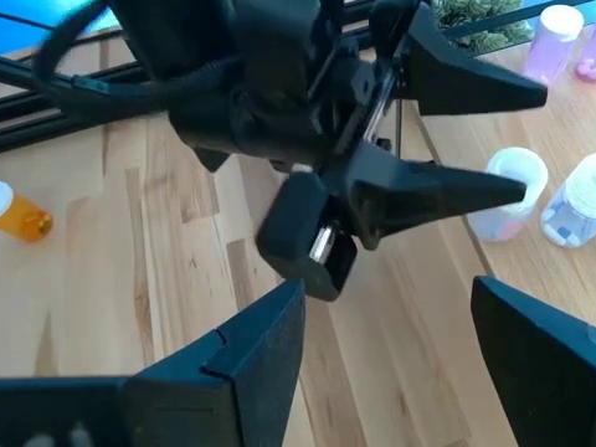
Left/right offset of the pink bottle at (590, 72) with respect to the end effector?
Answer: That's 16.8 cm to the right.
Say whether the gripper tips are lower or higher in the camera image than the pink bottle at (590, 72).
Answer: The gripper tips are lower in the camera image.
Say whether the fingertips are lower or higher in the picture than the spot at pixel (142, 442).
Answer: In the picture, the fingertips appear higher than the spot at pixel (142, 442).
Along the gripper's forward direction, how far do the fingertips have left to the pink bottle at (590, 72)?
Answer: Close to 23.4 cm.
